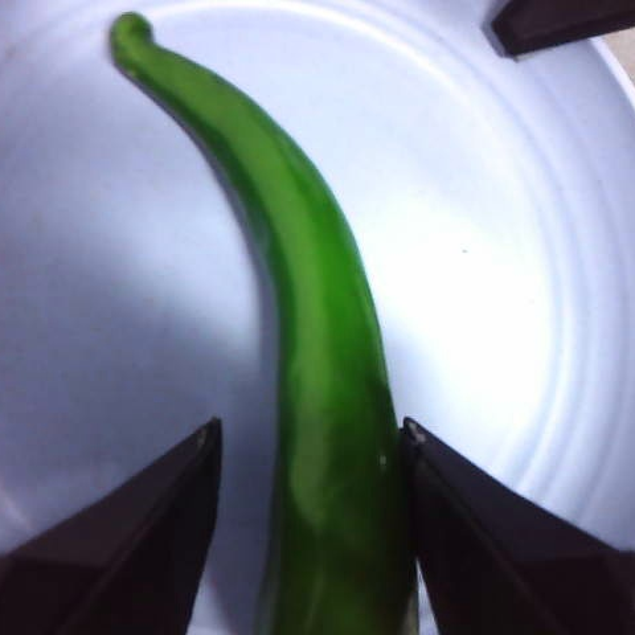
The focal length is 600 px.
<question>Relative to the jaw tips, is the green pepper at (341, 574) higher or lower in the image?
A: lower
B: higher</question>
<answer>A</answer>
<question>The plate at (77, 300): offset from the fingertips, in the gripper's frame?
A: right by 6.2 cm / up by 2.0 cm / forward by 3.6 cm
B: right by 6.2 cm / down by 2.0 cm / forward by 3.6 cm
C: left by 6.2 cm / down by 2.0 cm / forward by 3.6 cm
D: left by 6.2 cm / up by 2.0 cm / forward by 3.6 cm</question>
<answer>D</answer>
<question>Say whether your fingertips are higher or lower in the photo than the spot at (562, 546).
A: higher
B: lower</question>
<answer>A</answer>
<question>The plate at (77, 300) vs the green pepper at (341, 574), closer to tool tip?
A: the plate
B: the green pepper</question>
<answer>B</answer>
